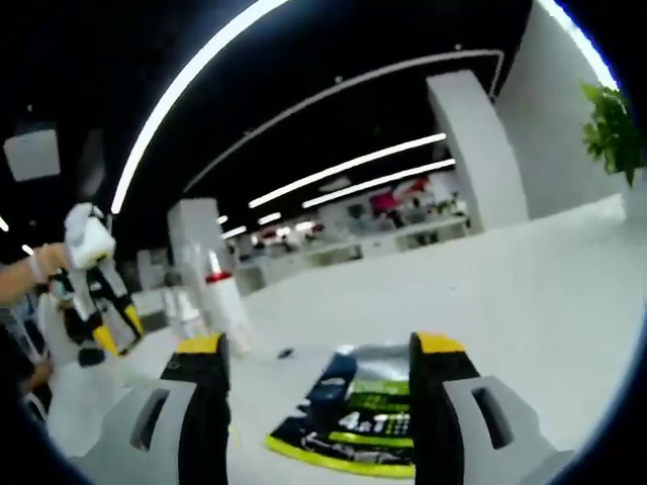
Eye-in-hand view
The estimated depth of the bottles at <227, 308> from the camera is 0.3 m.
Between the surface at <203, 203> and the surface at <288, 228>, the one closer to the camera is the surface at <203, 203>.
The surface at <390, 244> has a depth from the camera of 2.3 m.
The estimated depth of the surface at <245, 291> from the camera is 3.3 m.
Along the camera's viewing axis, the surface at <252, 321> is 0.4 m out.
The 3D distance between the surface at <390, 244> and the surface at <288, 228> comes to 3.0 m.
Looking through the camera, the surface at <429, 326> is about 0.2 m away.
